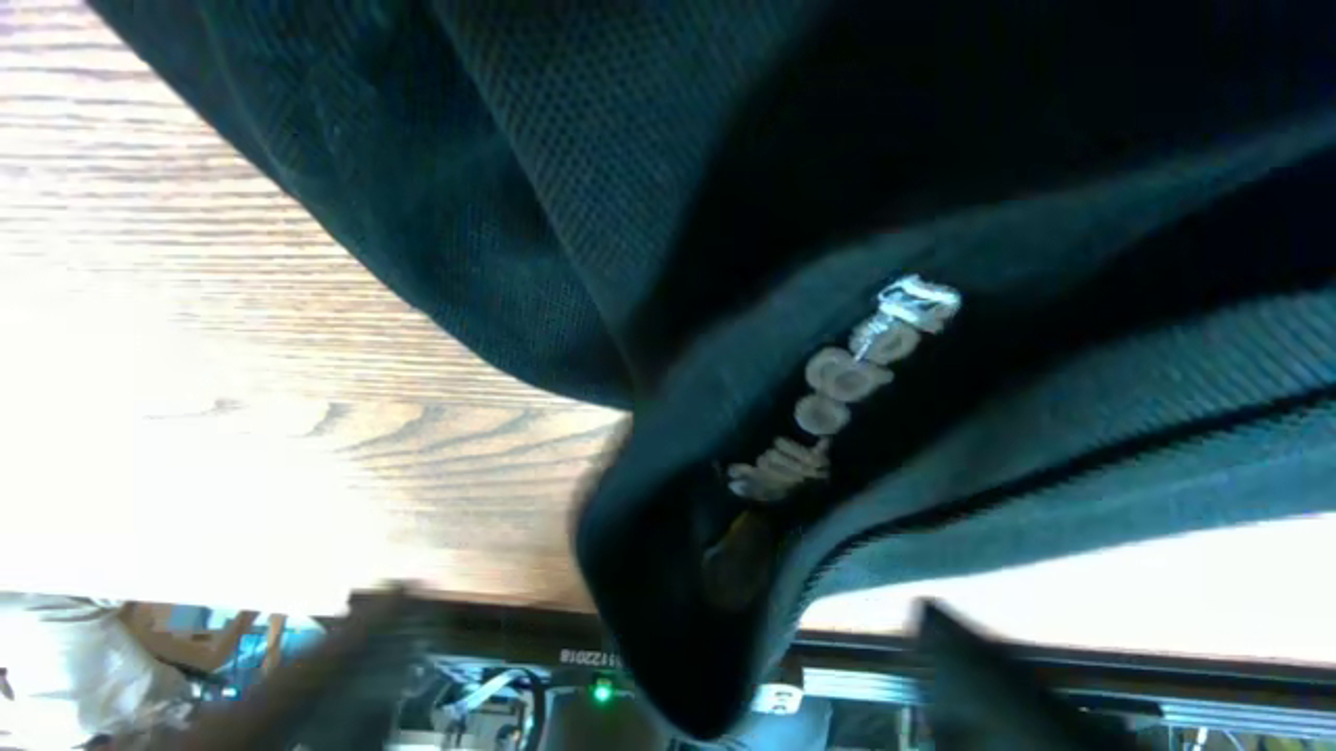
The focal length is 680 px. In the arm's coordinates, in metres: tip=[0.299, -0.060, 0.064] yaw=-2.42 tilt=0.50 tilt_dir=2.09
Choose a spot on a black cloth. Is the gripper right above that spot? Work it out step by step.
Black cloth: pixel (641, 180)
Going straight down, the gripper lands at: (707, 260)
Gap right in the picture ~ -0.008 m
Gap up in the picture ~ 0.043 m
Picture right, in the arm's axes = (cos(yaw), sin(yaw)) = (cos(-2.42), sin(-2.42)) = (-0.751, -0.661)
Picture up, in the arm's axes = (-sin(yaw), cos(yaw)) = (0.661, -0.751)
Move = gap right * picture right + gap up * picture up = -0.008 * (-0.751, -0.661) + 0.043 * (0.661, -0.751) = (0.034, -0.027) m
New position = tip + move = (0.299, -0.060) + (0.034, -0.027) = (0.333, -0.087) m
Distance to move = sqrt(0.034**2 + (-0.027)**2) = 0.043 m
Lined up (within 0.02 m)? 0.043 >= 0.02, so no
